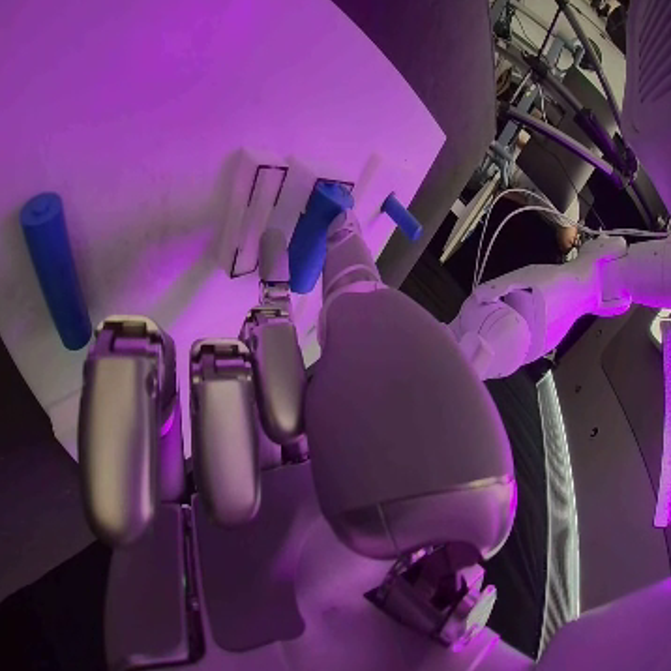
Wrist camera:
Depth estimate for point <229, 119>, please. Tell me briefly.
8.0 cm from the camera.

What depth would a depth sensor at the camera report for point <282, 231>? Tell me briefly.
The camera is 12.8 cm from point <282, 231>.

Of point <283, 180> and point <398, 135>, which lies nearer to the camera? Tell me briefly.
Point <283, 180> is nearer the lens.

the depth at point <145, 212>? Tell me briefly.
It's about 7.7 cm away.

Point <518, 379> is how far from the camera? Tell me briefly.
222.7 cm from the camera.

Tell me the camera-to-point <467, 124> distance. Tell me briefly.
Close to 29.7 cm.

